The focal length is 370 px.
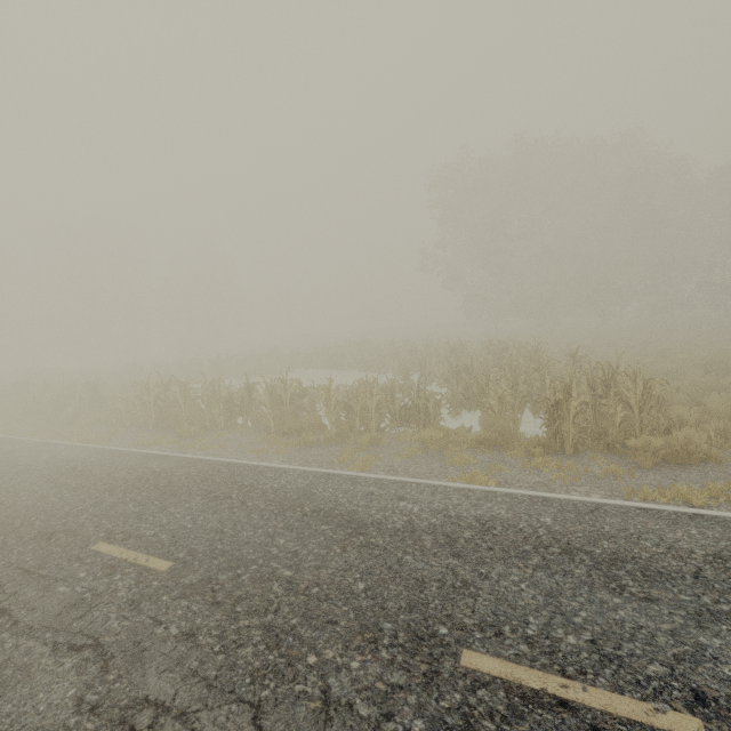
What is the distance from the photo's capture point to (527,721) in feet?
9.41

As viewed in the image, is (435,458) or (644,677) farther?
(435,458)

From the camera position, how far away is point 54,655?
12.9 feet

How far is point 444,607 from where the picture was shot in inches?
159

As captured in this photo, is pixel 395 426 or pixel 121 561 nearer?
pixel 121 561

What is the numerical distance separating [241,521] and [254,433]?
20.3 feet

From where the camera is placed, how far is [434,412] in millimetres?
11344

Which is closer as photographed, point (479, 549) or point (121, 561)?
point (479, 549)

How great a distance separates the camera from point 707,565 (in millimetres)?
4309

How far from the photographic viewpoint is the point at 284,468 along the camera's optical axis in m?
8.57

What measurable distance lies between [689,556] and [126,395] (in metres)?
20.3

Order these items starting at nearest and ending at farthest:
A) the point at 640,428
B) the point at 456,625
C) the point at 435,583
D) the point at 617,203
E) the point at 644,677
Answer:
the point at 644,677 < the point at 456,625 < the point at 435,583 < the point at 640,428 < the point at 617,203

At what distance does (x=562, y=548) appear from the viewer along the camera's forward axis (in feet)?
15.9

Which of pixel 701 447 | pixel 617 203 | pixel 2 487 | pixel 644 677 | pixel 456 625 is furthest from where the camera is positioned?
pixel 617 203

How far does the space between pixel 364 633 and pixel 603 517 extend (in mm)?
3979

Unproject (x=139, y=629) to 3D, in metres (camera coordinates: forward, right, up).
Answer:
(4.15, -2.56, -3.00)

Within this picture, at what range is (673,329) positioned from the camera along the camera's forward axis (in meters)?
25.4
